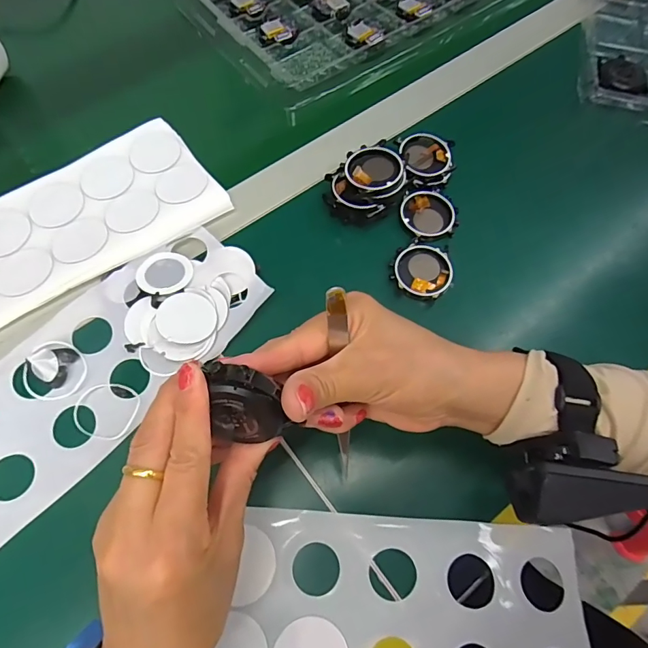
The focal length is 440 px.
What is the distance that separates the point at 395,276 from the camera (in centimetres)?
34.4

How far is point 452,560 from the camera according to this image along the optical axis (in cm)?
26.9

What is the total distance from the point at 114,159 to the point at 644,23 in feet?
1.787

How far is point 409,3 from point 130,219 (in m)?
0.382

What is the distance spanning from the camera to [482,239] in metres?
0.720

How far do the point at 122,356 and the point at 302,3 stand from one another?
16.81 inches

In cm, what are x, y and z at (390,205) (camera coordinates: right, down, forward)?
(5.3, -9.4, 35.3)

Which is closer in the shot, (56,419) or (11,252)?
(56,419)

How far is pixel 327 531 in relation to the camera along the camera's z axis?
0.276 m

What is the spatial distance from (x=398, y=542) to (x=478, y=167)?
1.897 ft

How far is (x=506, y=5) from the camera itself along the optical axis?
1.626ft

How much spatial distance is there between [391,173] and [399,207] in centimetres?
3.4

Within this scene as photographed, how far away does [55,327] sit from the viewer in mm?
325

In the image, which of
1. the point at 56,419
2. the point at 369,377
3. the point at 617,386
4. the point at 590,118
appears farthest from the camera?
the point at 590,118

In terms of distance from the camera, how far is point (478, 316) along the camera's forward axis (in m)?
0.767

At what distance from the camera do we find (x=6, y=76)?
44.2 centimetres

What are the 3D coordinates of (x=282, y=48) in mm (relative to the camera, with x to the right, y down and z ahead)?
(-42, -282, 454)

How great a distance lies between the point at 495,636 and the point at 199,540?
0.195 metres

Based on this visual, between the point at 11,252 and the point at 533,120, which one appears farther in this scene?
the point at 533,120

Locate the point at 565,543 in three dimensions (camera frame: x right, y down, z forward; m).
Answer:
(0.152, 0.138, 0.278)

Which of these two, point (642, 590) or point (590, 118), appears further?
point (642, 590)

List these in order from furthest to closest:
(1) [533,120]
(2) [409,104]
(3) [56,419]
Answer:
(1) [533,120] > (2) [409,104] > (3) [56,419]

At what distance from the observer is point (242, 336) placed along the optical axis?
325mm
